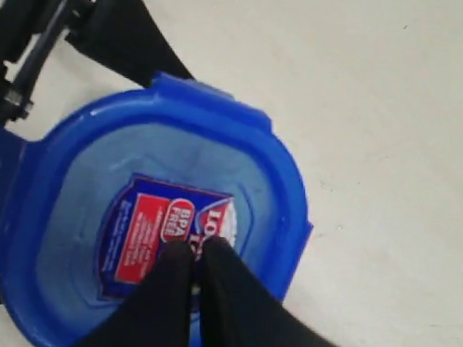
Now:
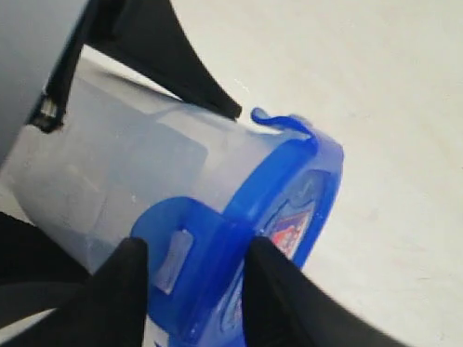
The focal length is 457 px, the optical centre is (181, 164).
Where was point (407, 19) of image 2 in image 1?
[442, 76]
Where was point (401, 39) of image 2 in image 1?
[434, 95]
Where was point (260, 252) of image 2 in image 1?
on the gripper
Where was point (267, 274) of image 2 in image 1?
on the gripper
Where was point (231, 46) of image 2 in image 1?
[263, 92]
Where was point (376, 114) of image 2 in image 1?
[401, 165]
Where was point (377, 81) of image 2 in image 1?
[405, 133]
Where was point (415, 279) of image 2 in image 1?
[429, 334]
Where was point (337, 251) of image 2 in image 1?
[348, 295]
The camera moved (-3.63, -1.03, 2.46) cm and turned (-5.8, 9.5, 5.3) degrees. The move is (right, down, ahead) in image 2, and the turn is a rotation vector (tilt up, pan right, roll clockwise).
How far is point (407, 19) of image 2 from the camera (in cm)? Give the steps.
In image 1: (442, 76)
Lens distortion: small
Without the rotation = (442, 76) rotated by (5.8, -9.5, -5.3) degrees = (344, 16)
Parallax in x = 344 - 407 = -63 px
Pixels from centre = 344 - 181 = 163 px
Depth = (focal length * move right - pixels from centre * move ahead) / parallax = (457 * (-3.63) - 163 * 2.46) / (-63) = (-1658.91 - 400.98) / (-63) = -2059.89 / (-63) = 32.7 cm
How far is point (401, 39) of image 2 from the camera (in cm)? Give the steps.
In image 1: (434, 95)
Lens distortion: small
Without the rotation = (434, 95) rotated by (5.8, -9.5, -5.3) degrees = (338, 35)
Parallax in x = 338 - 401 = -63 px
Pixels from centre = 338 - 181 = 157 px
Depth = (focal length * move right - pixels from centre * move ahead) / parallax = (457 * (-3.63) - 157 * 2.46) / (-63) = (-1658.91 - 386.22) / (-63) = -2045.13 / (-63) = 32.5 cm
